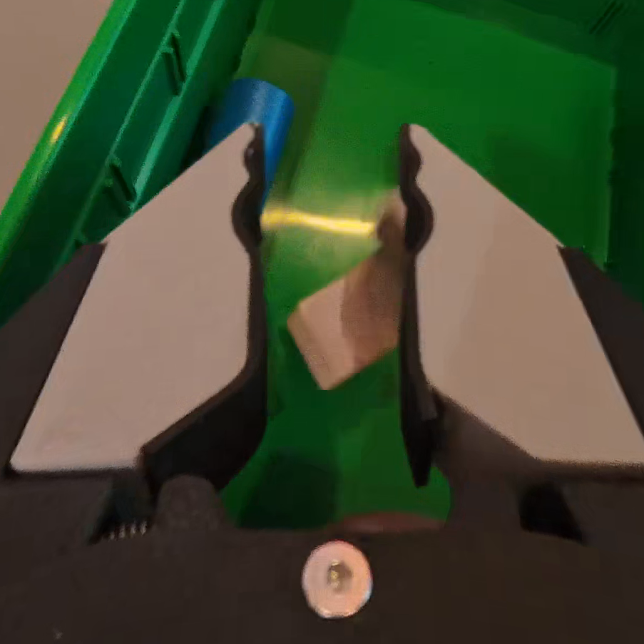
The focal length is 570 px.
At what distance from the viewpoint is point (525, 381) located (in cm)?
7.5

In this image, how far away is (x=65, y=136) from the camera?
0.127m

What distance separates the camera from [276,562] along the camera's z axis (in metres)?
0.058

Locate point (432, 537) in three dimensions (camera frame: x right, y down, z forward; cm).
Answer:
(1.0, 1.8, 5.9)

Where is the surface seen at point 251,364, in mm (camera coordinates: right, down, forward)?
(-9, 4, 77)

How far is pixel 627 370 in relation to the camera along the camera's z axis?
7.6 cm

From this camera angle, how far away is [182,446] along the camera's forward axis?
0.234 feet

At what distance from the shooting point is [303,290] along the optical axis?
23.4cm

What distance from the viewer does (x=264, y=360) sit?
0.260ft

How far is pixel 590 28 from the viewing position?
27.0 centimetres

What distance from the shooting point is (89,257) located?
92 millimetres
